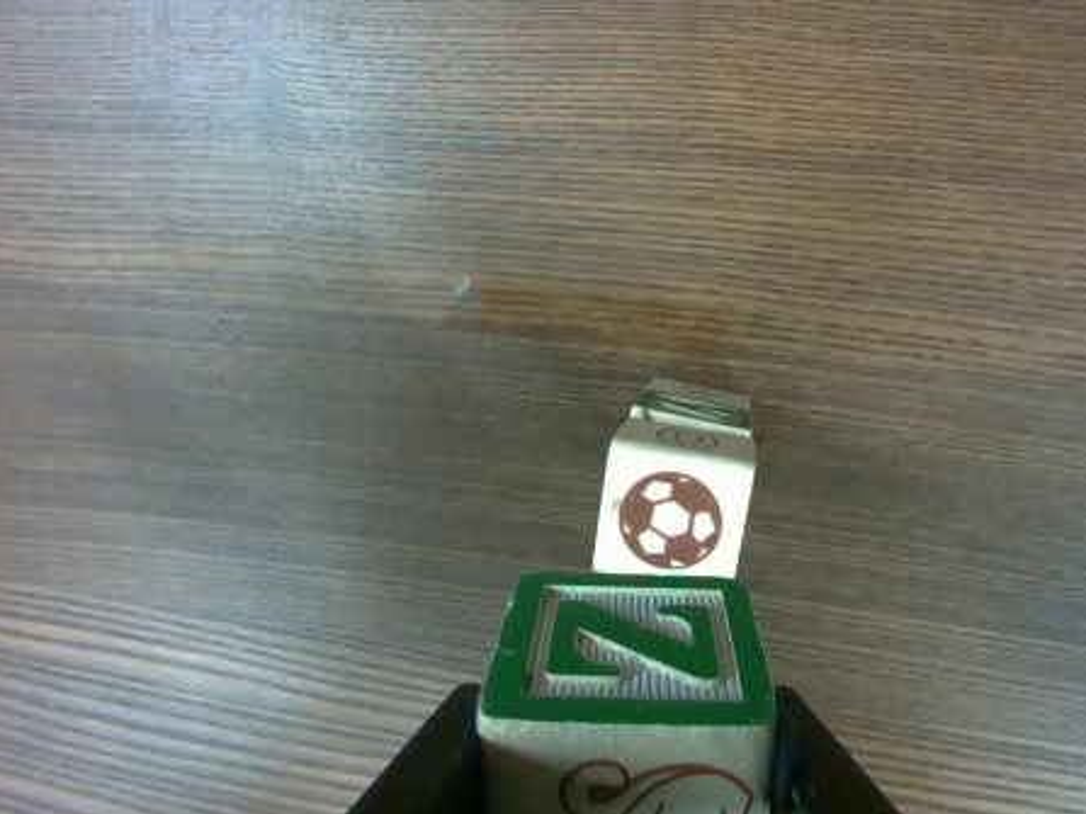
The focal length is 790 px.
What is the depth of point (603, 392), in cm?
25.5
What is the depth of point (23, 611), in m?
0.31
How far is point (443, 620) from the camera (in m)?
0.28
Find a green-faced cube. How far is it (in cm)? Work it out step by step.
Location: (628, 705)
Endpoints: (479, 724), (773, 724)
Apparent span = 773 - 479 = 294 px
True span ≈ 2.9 cm
Depth = focal length · true span / apparent span = 790 · 2.9 / 294 = 7.8 cm
